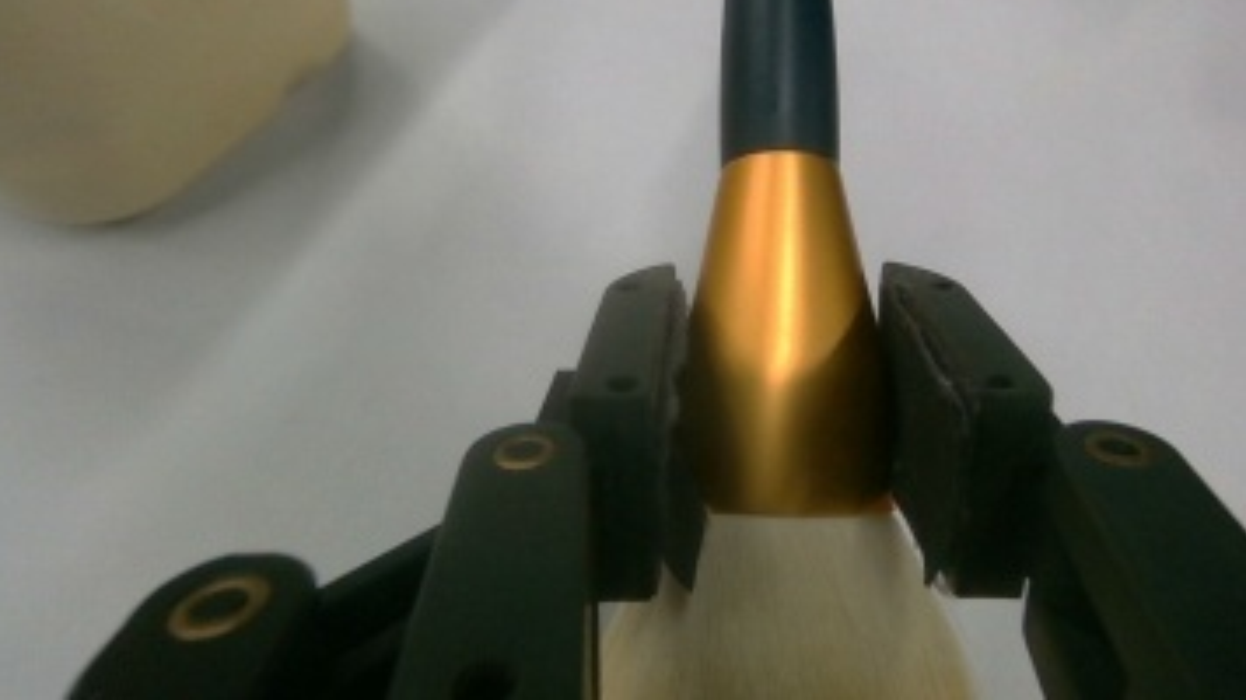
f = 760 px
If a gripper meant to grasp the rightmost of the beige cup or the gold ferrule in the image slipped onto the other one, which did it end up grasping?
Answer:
the beige cup
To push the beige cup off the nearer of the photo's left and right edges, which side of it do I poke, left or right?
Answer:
right
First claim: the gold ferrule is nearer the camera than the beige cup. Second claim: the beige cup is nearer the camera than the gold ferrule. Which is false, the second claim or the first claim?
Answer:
the second claim
